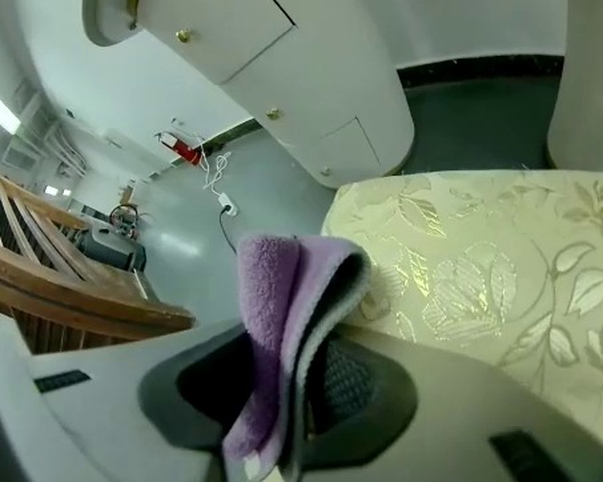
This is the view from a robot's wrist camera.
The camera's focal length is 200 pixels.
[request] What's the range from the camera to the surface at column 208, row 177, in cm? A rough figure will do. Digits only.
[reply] 141
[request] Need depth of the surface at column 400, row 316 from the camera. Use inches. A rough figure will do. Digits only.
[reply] 4
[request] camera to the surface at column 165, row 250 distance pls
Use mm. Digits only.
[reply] 1459
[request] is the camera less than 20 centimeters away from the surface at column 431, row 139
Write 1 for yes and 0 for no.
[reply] 0
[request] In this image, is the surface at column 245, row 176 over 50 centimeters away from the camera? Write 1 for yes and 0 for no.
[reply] 1
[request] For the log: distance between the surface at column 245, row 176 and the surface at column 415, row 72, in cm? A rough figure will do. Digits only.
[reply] 95
